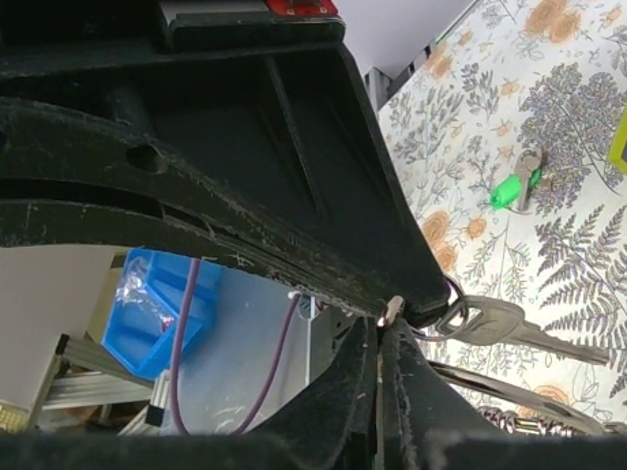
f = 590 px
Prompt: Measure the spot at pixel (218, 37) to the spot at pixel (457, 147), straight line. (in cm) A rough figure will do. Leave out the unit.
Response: 41

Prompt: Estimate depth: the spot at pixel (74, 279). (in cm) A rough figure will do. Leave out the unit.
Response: 265

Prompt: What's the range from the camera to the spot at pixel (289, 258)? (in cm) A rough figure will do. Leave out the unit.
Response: 15

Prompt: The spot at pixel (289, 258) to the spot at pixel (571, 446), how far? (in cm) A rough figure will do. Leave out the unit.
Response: 12

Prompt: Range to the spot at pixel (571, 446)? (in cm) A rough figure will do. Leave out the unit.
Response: 3

